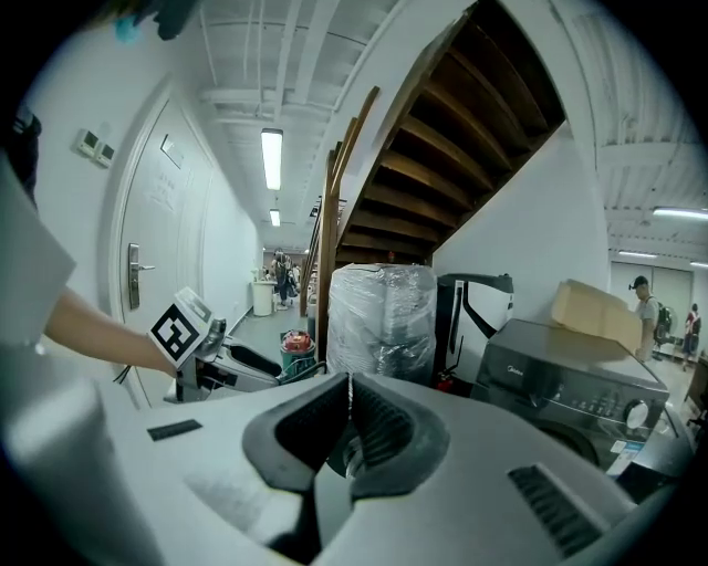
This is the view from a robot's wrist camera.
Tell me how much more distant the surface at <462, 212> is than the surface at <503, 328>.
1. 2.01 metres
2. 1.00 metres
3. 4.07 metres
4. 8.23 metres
2
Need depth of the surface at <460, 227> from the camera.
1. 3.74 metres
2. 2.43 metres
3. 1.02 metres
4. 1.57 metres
4
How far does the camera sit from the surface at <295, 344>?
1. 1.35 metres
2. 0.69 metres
1
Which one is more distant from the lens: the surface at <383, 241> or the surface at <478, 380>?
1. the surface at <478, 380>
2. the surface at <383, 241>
2
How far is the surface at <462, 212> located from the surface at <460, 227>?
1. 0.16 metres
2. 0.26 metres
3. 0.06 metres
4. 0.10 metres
1
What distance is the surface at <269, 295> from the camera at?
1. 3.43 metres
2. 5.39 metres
1
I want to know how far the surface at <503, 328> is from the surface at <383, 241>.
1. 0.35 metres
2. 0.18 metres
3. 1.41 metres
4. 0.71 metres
3
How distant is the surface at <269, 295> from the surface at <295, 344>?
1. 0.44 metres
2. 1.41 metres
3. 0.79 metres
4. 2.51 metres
4
